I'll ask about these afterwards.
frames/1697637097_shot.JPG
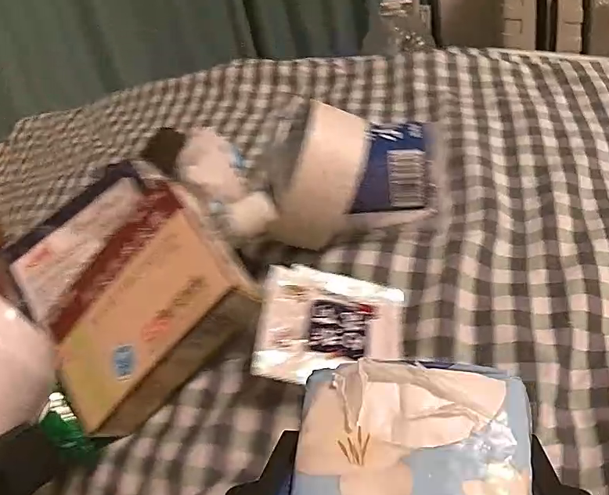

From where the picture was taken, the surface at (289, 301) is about 20.5 cm away.
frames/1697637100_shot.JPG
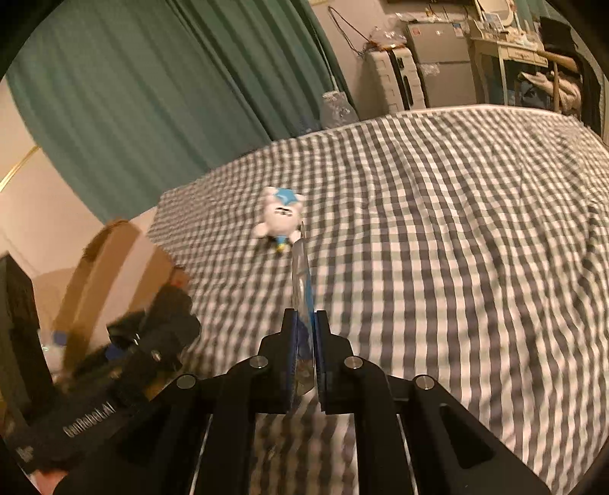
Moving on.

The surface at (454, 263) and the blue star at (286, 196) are 19.3 cm apart.
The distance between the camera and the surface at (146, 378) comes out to 9.0 cm.
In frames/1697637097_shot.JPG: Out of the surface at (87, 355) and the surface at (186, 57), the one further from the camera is the surface at (186, 57).
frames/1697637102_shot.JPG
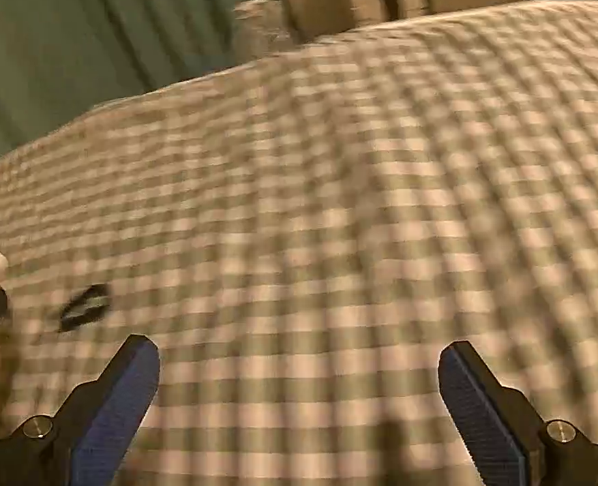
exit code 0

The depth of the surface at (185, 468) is 13.9 cm.
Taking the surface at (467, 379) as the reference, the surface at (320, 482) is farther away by 3.2 cm.
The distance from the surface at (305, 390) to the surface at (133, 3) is 199.0 cm.
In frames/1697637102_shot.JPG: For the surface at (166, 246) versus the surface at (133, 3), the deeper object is the surface at (133, 3).
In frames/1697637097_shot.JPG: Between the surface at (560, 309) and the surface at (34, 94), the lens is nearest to the surface at (560, 309).
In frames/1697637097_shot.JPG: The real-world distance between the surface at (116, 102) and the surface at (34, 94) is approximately 78.4 cm.
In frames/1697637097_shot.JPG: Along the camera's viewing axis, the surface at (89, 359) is 20.5 cm out.
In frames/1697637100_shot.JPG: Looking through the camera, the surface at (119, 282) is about 20.6 cm away.
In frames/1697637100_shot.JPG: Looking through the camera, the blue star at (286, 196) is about 26.6 cm away.
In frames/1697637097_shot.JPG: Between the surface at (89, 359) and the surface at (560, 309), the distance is 21.9 cm.
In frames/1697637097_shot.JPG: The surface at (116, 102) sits 51.1 cm from the camera.
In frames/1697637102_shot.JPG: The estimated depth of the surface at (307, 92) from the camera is 26.7 cm.
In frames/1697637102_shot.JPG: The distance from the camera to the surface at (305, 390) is 14.7 cm.
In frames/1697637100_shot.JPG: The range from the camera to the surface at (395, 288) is 18.8 cm.
